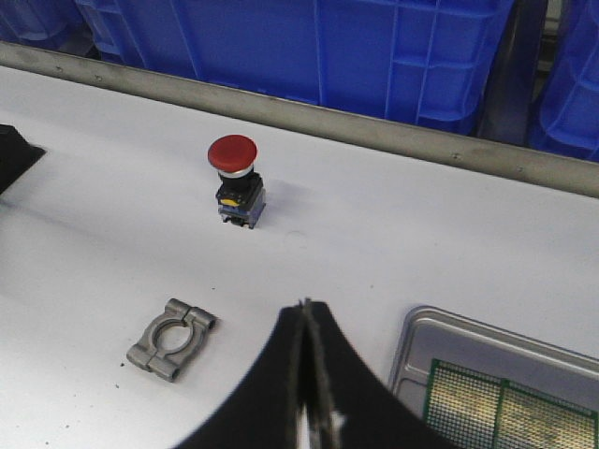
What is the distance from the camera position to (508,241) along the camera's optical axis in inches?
15.00

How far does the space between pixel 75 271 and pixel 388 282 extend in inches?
10.04

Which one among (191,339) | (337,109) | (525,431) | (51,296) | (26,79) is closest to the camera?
(525,431)

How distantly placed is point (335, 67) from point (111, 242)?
249 millimetres

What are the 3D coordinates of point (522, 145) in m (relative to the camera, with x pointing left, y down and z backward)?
(-0.196, -0.059, -0.402)

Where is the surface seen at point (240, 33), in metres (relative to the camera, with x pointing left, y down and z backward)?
(0.051, -0.164, -0.422)

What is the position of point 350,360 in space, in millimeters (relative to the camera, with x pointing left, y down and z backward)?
(-10, 27, -85)

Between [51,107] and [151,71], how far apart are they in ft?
0.43

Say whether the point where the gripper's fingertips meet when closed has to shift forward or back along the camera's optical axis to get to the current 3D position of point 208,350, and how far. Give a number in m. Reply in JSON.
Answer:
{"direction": "forward", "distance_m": 0.215}

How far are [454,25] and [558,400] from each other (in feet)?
0.87

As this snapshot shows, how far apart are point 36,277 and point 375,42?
33.5 cm

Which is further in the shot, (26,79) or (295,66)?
(26,79)

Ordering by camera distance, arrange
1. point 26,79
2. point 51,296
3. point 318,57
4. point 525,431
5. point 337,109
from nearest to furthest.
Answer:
point 525,431 < point 51,296 < point 318,57 < point 337,109 < point 26,79

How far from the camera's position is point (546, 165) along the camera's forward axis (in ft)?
1.32

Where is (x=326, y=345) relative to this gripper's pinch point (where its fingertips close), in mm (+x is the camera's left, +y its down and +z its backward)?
(-3, -6, 26)

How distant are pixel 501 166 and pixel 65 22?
50.8cm

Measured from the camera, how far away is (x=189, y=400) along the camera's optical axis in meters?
0.31

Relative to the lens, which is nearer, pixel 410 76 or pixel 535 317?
pixel 535 317

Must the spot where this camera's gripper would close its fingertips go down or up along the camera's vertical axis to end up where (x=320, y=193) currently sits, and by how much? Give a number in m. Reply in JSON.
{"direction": "up", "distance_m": 0.051}

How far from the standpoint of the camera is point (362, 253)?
380 mm

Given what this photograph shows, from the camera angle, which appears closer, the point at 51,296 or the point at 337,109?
the point at 51,296

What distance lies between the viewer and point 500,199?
1.344ft

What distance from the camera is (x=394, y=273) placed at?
0.37 metres

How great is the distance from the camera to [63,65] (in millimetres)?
546

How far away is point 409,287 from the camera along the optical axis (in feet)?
1.17

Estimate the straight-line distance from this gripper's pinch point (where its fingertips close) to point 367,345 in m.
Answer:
0.23

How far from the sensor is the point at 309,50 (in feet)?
1.34
